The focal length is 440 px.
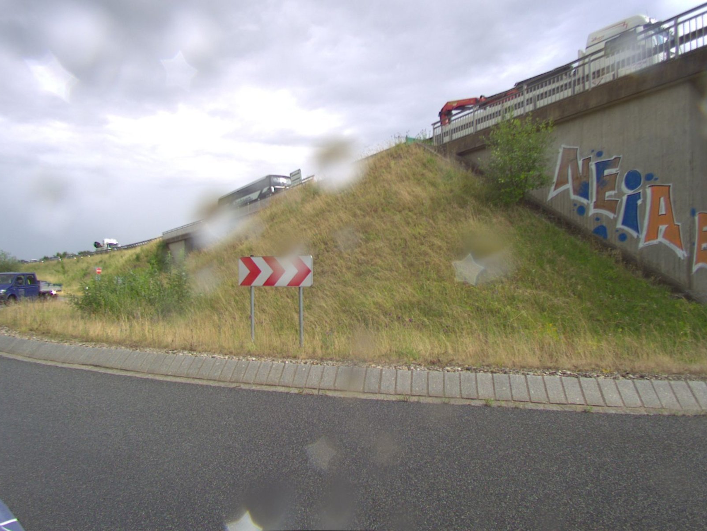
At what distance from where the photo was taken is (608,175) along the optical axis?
13.0 m

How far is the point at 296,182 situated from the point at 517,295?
56.5 feet

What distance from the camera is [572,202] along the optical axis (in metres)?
13.8

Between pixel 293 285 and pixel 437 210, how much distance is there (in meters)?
6.84

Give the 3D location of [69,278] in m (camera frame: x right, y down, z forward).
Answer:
(-51.32, 2.41, 76.22)

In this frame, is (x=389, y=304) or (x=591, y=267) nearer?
(x=389, y=304)

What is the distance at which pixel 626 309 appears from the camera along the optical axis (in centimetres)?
920

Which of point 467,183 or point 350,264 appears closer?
point 350,264

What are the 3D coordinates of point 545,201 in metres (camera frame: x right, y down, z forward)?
(6.13, -2.01, 14.62)

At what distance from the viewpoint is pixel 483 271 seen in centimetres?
1039

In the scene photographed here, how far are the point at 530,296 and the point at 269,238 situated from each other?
10449mm

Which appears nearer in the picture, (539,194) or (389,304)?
(389,304)

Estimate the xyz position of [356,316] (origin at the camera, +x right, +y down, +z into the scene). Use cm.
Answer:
(5, 106, 940)

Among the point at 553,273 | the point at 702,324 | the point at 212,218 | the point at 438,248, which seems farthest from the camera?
the point at 212,218

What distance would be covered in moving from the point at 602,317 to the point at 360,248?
5753 millimetres

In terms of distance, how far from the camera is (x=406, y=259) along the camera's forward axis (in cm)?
1108

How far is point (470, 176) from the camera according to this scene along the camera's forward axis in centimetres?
1461

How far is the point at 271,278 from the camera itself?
24.6 feet

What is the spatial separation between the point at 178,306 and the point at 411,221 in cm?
694

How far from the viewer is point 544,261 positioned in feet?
35.1

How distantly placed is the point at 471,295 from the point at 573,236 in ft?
12.8

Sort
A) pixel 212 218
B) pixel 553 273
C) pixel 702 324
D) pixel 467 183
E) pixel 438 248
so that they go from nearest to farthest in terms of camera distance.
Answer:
pixel 702 324 < pixel 553 273 < pixel 438 248 < pixel 467 183 < pixel 212 218

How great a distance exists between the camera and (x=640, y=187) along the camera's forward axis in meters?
12.3
